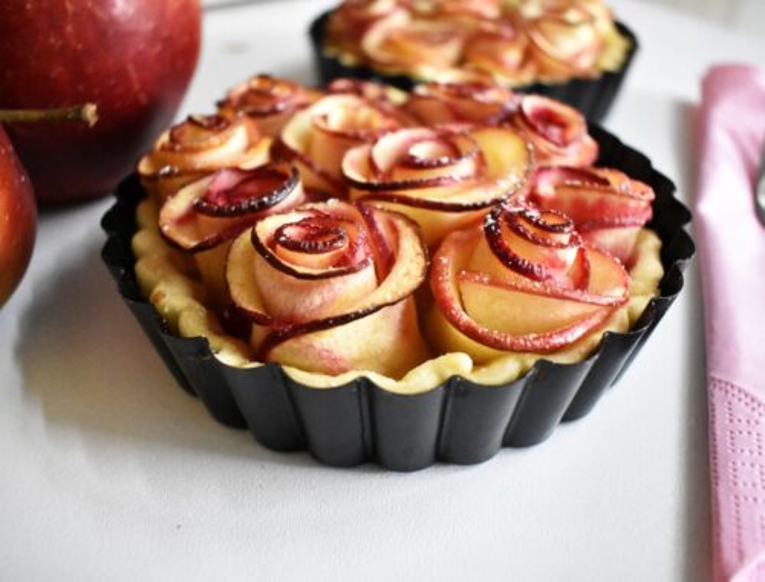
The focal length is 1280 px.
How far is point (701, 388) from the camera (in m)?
0.288
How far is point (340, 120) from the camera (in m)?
0.302
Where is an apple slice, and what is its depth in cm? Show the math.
Position in the image: (322, 270)
Endpoints: (231, 293), (421, 244)
Apparent size = √((421 - 231)² + (293 - 244)²) = 196 px
True size ≈ 3.8 cm
Depth = focal length · true size / apparent size = 1280 · 3.8 / 196 = 24.8 cm
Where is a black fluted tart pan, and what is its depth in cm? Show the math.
Position in the image: (383, 411)
Endpoints: (181, 383), (644, 342)
Apparent size = √((644 - 181)² + (383 - 342)²) = 465 px
True size ≈ 9.3 cm
Depth = focal length · true size / apparent size = 1280 · 9.3 / 465 = 25.6 cm
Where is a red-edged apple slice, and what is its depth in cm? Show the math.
Position in the image: (328, 285)
Endpoints: (234, 302), (426, 259)
Apparent size = √((426 - 234)² + (302 - 259)²) = 197 px
True size ≈ 3.8 cm
Depth = focal length · true size / apparent size = 1280 · 3.8 / 197 = 24.7 cm
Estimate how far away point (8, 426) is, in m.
0.273
